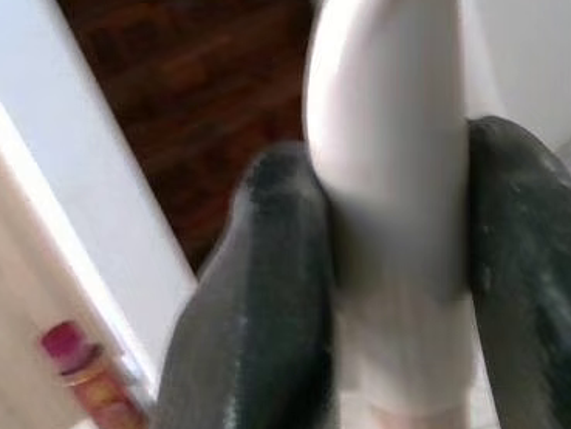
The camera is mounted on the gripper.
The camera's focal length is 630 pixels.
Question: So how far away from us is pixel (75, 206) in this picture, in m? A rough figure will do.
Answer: The camera is 0.99 metres from pixel (75, 206).

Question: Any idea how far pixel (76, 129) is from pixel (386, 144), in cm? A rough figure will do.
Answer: Close to 95 centimetres.

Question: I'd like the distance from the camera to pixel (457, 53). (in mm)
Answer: About 74 millimetres from the camera.

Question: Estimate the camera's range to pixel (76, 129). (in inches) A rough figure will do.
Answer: It's 38 inches away.

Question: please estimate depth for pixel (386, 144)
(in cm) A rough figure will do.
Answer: Pixel (386, 144) sits about 7 centimetres away.

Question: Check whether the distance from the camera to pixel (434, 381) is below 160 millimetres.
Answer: Yes.

